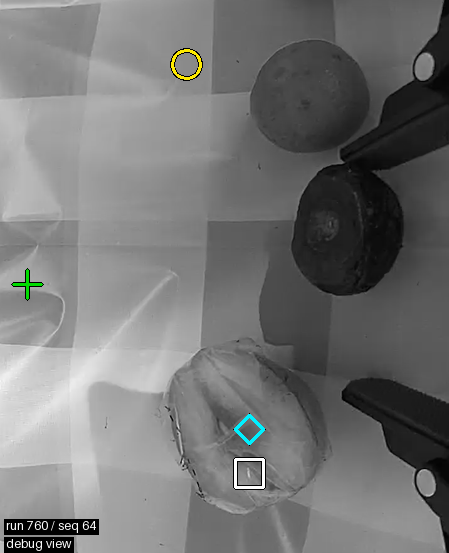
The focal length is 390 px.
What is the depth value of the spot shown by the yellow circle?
0.158 meters

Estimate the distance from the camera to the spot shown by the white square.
0.120 meters

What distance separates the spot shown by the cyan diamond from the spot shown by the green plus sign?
0.109 meters

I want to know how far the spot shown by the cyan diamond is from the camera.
0.121 meters

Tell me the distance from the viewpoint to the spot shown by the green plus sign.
0.153 meters

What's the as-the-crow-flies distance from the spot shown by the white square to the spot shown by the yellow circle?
0.171 meters

